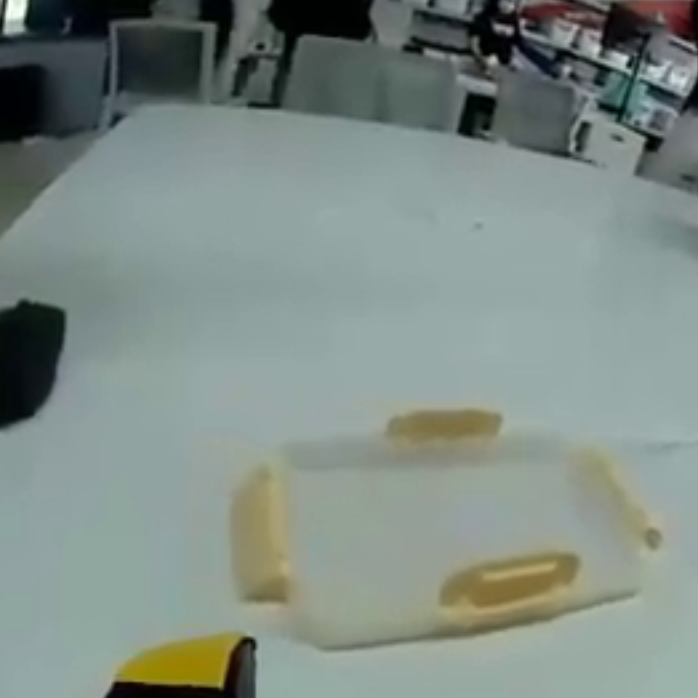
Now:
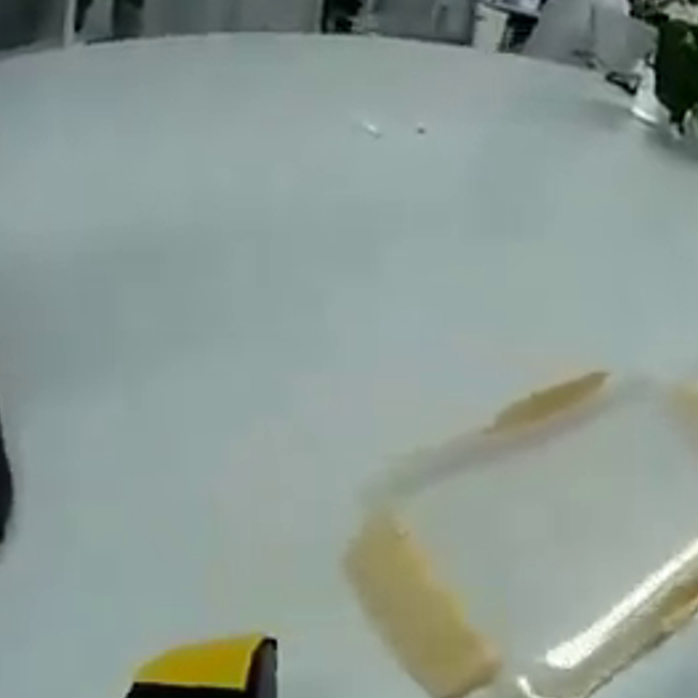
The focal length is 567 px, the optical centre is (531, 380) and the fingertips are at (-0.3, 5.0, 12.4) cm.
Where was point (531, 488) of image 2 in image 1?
[400, 493]
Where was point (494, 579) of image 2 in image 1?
[330, 540]
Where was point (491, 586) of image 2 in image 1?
[326, 544]
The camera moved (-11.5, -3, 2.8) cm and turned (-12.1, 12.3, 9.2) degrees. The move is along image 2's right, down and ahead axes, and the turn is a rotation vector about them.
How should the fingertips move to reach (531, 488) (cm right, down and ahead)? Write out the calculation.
Same point in image 1: (400, 493)
Lens distortion: small
Corrected for the turn = (400, 493) rotated by (12.1, -12.3, -9.2) degrees = (280, 406)
Shift in x = 280 - 531 = -251 px
Pixels from centre = 280 - 531 = -251 px
Depth = (focal length · move right - pixels from centre · move ahead) / shift = (567 · (-11.5) - (-251) · 2.8) / (-251) = (-6520.5 - (-702.8)) / (-251) = -5817.7 / (-251) = 23.2 cm
Right of the camera = (x - centre x) · depth / focal length = (531 - 531) · 23.2 / 567 = 0.0 cm
Down from the camera = (y - centre y) · depth / focal length = (488 - 380) · 23.2 / 567 = 4.4 cm
From the fingertips = (right, down, depth) - fingertips = (0.0, 4.4, 23.2) - (-0.3, 5.0, 12.4) = (0.3, -0.6, 10.8) cm
Between the fingers? no
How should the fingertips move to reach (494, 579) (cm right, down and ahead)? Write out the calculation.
Same point in image 1: (330, 540)
Lens distortion: noticeable, but triangulation still works here
Corrected for the turn = (330, 540) rotated by (12.1, -12.3, -9.2) degrees = (214, 467)
Shift in x = 214 - 494 = -280 px
Pixels from centre = 214 - 531 = -317 px
Depth = (focal length · move right - pixels from centre · move ahead) / shift = (567 · (-11.5) - (-317) · 2.8) / (-280) = (-6520.5 - (-887.6)) / (-280) = -5632.9 / (-280) = 20.1 cm
Right of the camera ≈ -1.4 cm
Down from the camera ≈ 7.4 cm
From the fingertips = (right, down, depth) - fingertips = (-1.4, 7.4, 20.1) - (-0.3, 5.0, 12.4) = (-1.1, 2.4, 7.7) cm
Between the fingers? no
